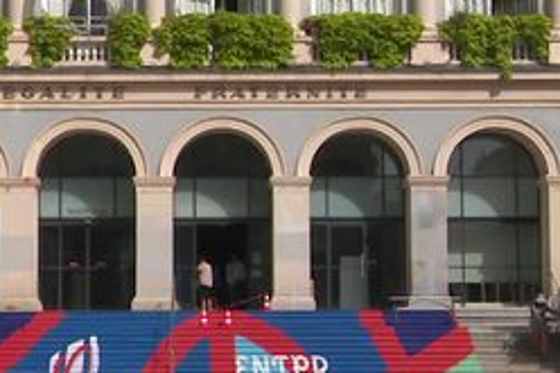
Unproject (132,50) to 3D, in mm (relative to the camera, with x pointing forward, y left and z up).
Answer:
(47569, 3393, 3107)

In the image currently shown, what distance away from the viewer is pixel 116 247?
49.0m

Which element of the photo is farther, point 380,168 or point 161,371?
point 380,168

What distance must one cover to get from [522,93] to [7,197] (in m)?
12.1

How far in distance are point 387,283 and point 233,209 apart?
13.2 ft

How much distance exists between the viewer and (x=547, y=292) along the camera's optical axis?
48068 mm

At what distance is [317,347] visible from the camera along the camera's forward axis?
43.6m

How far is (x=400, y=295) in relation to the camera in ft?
160

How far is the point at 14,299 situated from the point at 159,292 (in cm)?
327

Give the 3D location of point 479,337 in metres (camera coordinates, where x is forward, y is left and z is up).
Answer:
(44.73, -4.27, -3.23)

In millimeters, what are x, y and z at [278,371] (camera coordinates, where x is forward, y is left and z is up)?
(42470, 25, -3766)

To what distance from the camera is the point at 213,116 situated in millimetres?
47637

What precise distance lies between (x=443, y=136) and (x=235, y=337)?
25.1 ft

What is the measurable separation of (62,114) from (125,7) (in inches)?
125

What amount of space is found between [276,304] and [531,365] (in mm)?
6652

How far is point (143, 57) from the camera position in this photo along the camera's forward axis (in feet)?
157

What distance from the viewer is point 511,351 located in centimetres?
4409

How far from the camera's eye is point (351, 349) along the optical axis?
143 ft

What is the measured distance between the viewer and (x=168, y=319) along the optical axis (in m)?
44.4
